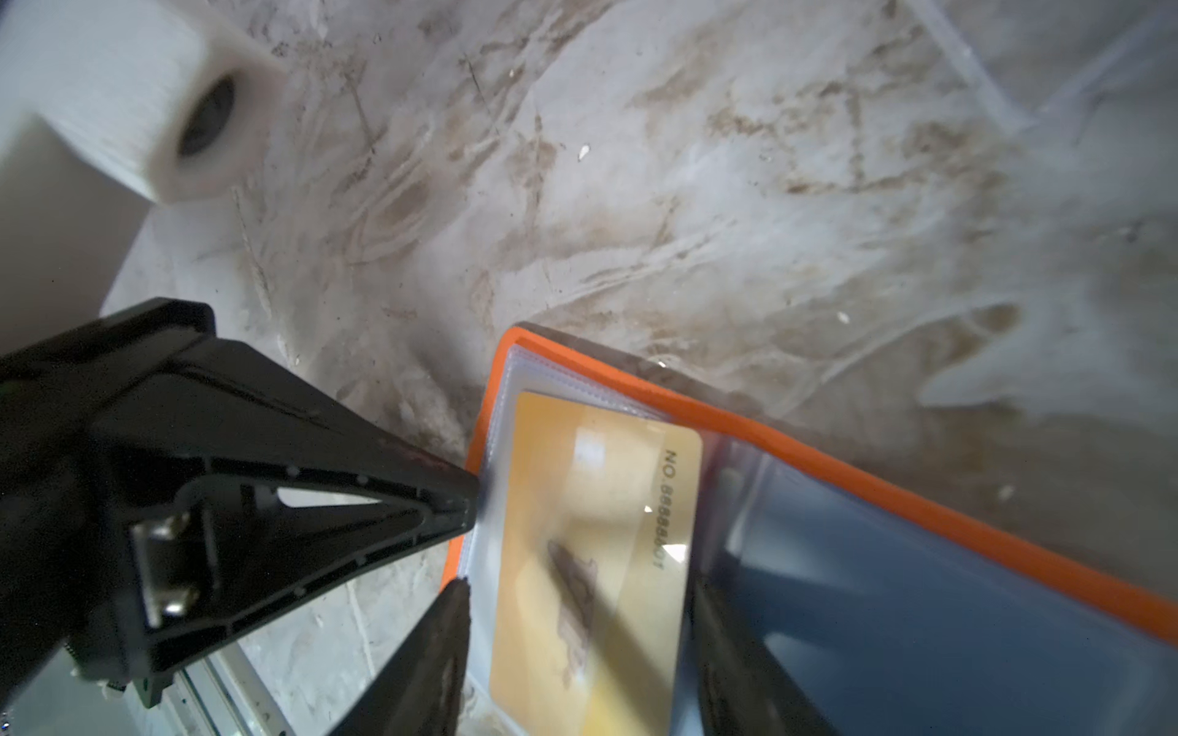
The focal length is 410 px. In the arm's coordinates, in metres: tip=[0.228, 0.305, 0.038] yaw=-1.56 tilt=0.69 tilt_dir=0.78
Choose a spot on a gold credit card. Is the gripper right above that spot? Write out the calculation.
Gold credit card: pixel (592, 509)
Going straight down, the gripper lands at: (589, 588)
Error right in the image ≈ 0.000 m
Error up in the image ≈ 0.018 m
Image right, in the arm's axes = (cos(yaw), sin(yaw)) = (cos(-1.56), sin(-1.56)) = (0.011, -1.000)
Image up, in the arm's axes = (-sin(yaw), cos(yaw)) = (1.000, 0.011)
Move = error right · image right + error up · image up = 0.000 · (0.011, -1.000) + 0.018 · (1.000, 0.011) = (0.018, 0.000) m
New position = tip + move = (0.228, 0.305) + (0.018, 0.000) = (0.246, 0.305) m
Distance to move = √(0.018² + 0.000²) = 0.018 m
Lined up (within 0.02 m)? 0.018 < 0.02, so yes
